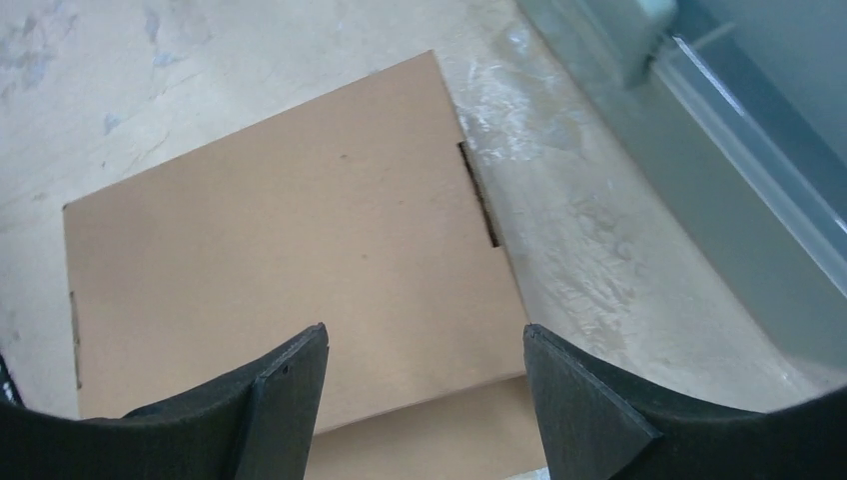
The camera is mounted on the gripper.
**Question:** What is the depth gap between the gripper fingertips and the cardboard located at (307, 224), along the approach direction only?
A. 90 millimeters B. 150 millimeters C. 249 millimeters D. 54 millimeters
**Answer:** A. 90 millimeters

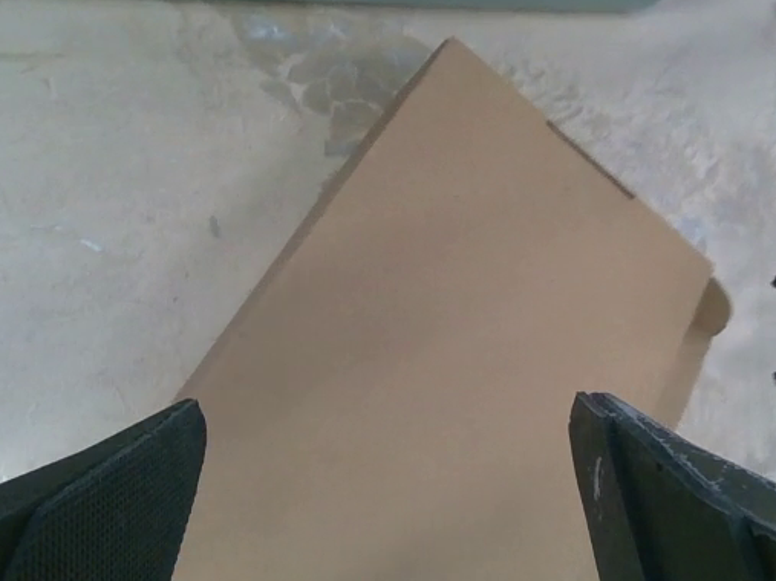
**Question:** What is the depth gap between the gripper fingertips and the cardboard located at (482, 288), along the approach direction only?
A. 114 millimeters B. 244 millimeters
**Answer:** A. 114 millimeters

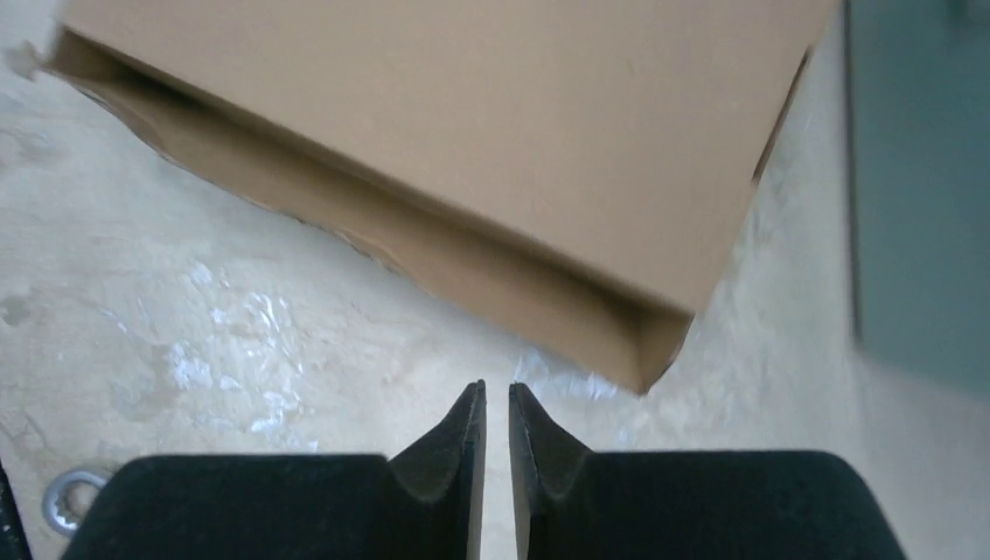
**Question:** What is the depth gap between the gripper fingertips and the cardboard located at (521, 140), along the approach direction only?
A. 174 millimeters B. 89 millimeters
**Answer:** B. 89 millimeters

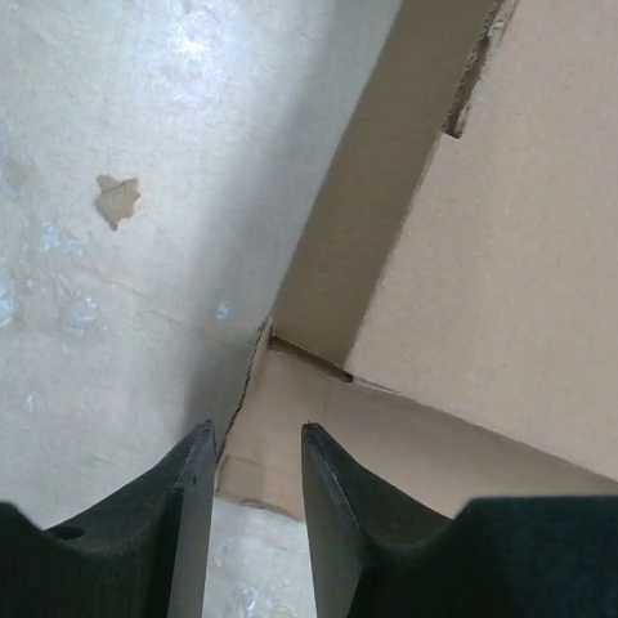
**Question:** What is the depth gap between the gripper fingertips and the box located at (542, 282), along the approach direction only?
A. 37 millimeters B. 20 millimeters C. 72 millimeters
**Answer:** B. 20 millimeters

